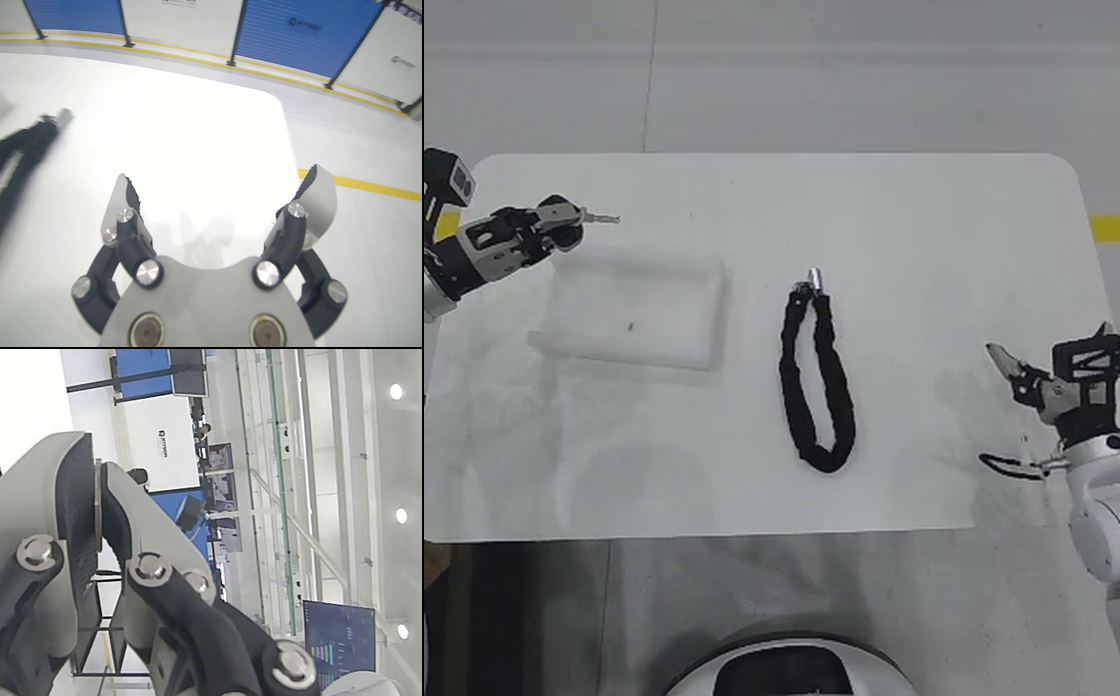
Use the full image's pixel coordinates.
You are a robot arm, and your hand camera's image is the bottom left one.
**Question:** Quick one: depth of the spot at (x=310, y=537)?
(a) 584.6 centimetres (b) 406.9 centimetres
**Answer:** a

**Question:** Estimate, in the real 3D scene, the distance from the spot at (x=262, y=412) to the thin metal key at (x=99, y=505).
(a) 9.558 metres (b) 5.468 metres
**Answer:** b

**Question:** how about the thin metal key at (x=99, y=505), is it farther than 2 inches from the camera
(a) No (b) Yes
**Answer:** b

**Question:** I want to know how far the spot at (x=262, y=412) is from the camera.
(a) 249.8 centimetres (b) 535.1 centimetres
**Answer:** b

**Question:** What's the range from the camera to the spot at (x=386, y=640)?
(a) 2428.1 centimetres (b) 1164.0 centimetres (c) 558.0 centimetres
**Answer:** c

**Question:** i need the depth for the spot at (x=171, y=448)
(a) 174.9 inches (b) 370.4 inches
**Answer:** a

